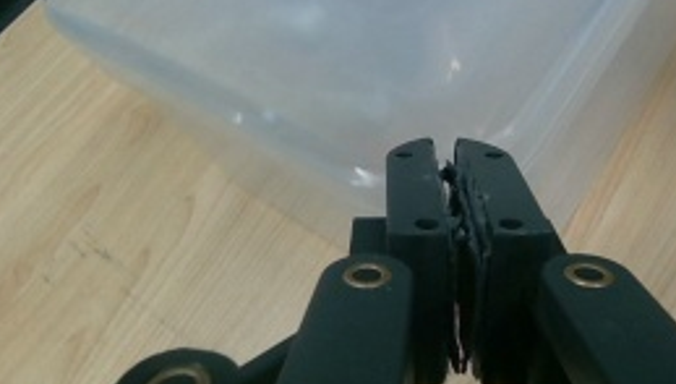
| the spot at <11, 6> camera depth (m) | 1.737 |
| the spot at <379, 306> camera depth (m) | 0.070 |
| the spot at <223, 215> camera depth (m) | 0.285 |
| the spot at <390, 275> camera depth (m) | 0.077 |
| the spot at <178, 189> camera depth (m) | 0.303 |
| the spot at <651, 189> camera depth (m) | 0.217 |
